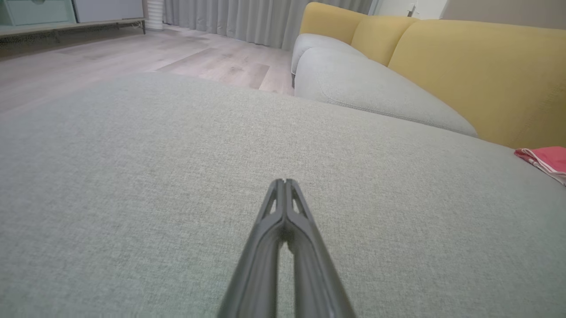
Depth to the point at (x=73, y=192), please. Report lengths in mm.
around 163 millimeters
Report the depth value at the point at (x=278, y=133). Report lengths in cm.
around 27.8 centimeters
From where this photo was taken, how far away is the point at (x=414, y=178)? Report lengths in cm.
around 25.3 centimeters
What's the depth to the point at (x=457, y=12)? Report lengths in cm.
around 135.0 centimeters
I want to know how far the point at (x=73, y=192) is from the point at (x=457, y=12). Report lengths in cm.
around 207.4 centimeters
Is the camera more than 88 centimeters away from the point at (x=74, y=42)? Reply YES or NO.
YES
